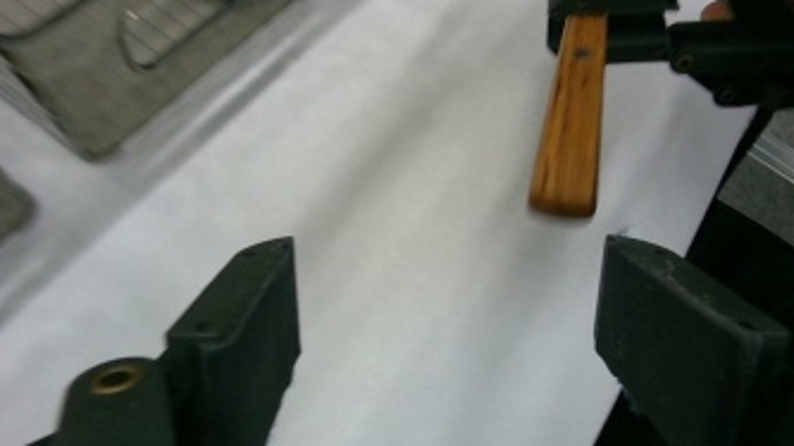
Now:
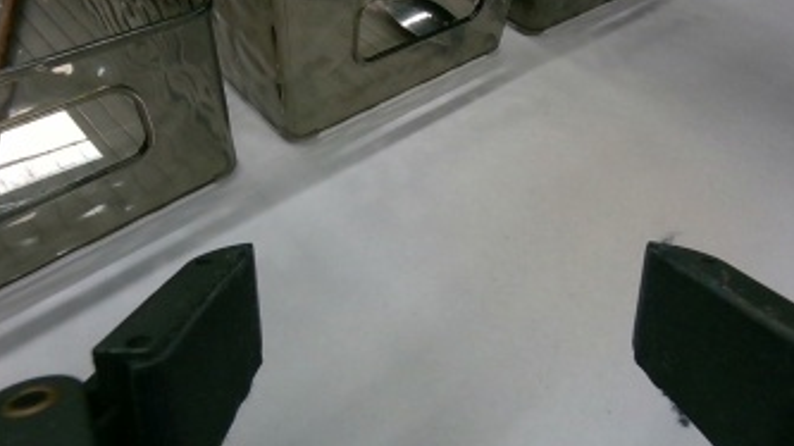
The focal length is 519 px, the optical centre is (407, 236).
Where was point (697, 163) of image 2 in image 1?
[514, 106]
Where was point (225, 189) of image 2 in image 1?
[30, 237]
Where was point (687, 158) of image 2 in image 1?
[505, 102]
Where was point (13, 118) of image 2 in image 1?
out of view
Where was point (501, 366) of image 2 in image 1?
[337, 366]
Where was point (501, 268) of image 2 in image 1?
[330, 267]
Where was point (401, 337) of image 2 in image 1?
hidden
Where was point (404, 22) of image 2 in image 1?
out of view
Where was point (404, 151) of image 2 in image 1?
[220, 148]
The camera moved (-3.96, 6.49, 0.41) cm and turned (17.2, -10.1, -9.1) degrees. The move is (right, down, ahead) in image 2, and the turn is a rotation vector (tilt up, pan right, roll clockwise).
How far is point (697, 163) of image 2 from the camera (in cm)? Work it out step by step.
Same point in image 1: (514, 106)
Lens distortion: small
With the camera's turn undone = (514, 106) rotated by (-17.2, 10.1, 9.1) degrees = (618, 288)
Parallax in y = 288 − 163 = 125 px
Pixels from centre = 288 − 236 = 52 px
Depth = (focal length × move down − pixels from centre × move ahead) / parallax = (519 × 6.49 − 52 × 0.41) / 125 = (3368.31 − 21.32) / 125 = 3346.99 / 125 = 26.8 cm
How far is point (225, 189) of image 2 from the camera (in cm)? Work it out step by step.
Same point in image 1: (30, 237)
Lens distortion: small
With the camera's turn undone = (30, 237) rotated by (-17.2, 10.1, 9.1) degrees = (139, 339)
Parallax in y = 339 − 189 = 150 px
Pixels from centre = 339 − 236 = 103 px
Depth = (focal length × move down − pixels from centre × move ahead) / parallax = (519 × 6.49 − 103 × 0.41) / 150 = (3368.31 − 42.23) / 150 = 3326.08 / 150 = 22.2 cm
